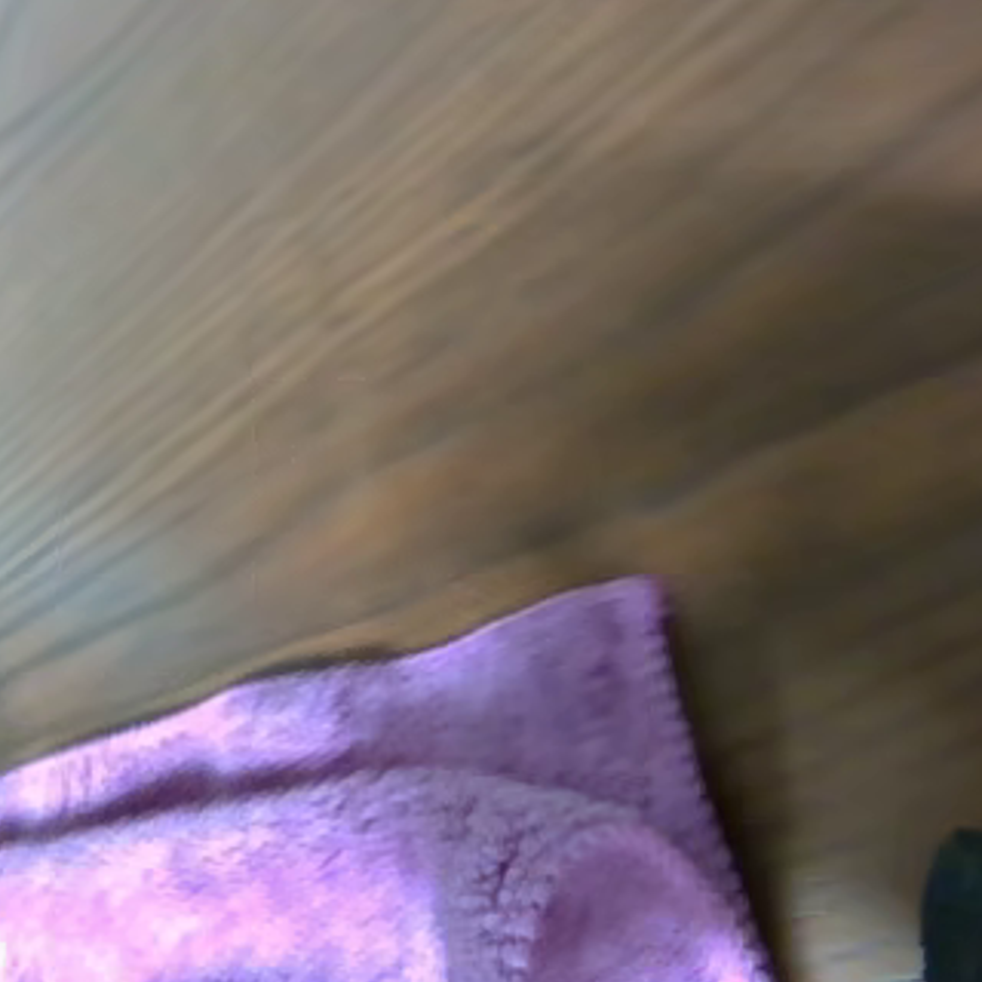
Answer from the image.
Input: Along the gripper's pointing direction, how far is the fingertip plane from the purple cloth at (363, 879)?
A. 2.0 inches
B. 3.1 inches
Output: A. 2.0 inches
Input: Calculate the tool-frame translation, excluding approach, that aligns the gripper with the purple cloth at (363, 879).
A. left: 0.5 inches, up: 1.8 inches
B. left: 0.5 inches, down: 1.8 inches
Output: B. left: 0.5 inches, down: 1.8 inches
